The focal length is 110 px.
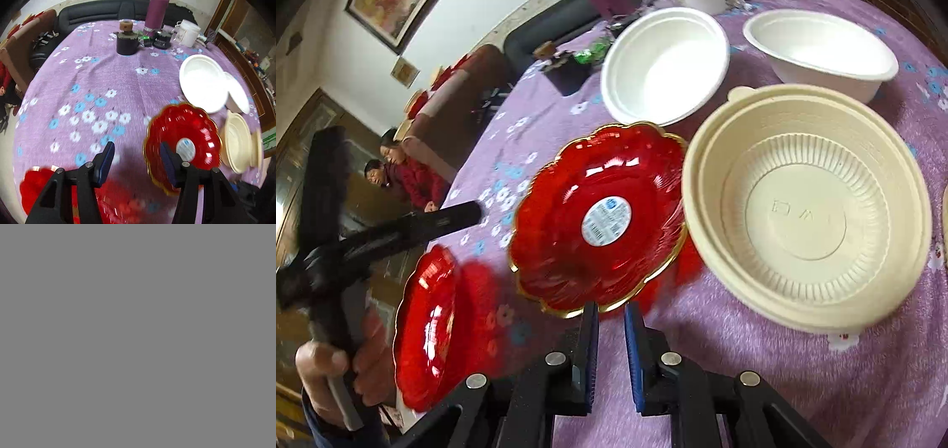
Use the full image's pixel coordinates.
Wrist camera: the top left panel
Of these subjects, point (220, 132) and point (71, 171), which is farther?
point (220, 132)

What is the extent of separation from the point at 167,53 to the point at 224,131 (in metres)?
0.275

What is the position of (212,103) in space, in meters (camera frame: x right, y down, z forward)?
(0.162, -0.027, 0.188)

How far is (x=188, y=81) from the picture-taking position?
192 millimetres

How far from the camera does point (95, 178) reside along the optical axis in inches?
2.59

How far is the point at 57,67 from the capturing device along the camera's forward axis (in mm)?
196

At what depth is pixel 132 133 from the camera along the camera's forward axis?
17.3 cm

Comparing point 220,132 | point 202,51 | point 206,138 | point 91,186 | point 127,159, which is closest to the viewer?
point 91,186

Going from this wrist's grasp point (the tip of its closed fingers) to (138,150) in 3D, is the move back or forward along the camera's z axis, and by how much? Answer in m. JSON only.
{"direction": "forward", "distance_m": 0.032}

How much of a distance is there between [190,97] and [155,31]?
0.240m

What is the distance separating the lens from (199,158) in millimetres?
168

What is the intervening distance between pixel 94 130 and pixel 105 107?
0.150 feet

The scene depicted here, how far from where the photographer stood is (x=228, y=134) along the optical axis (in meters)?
0.154

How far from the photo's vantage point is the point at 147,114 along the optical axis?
0.190m

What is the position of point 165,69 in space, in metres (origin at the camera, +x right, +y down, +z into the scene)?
(0.072, -0.120, 0.246)

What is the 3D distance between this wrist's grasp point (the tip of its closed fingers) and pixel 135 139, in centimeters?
3.9

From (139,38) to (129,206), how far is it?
1.354 ft

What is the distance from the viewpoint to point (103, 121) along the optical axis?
173mm

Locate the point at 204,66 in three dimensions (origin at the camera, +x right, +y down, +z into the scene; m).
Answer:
(0.155, -0.117, 0.190)

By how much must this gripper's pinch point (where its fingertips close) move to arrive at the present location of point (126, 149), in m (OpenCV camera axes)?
(-0.017, 0.018, 0.031)

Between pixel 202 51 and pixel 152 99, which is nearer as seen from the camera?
pixel 152 99

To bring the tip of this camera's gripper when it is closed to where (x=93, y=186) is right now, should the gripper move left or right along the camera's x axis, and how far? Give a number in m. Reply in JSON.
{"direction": "left", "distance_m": 0.033}

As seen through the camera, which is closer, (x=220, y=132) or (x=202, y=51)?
(x=220, y=132)

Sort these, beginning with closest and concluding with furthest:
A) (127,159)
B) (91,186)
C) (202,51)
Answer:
1. (91,186)
2. (127,159)
3. (202,51)

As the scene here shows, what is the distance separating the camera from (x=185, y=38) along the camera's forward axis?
0.301m

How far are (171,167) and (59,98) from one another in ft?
0.732

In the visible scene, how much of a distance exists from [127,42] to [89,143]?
0.244 metres
